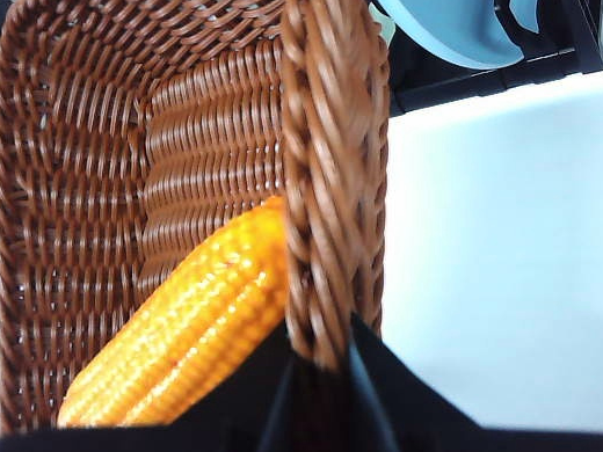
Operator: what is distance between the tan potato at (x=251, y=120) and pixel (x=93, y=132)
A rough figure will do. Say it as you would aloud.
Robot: not in the image
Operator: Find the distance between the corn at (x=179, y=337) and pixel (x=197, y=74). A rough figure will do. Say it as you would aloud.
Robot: one hundred fifty millimetres
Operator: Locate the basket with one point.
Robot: (x=81, y=158)
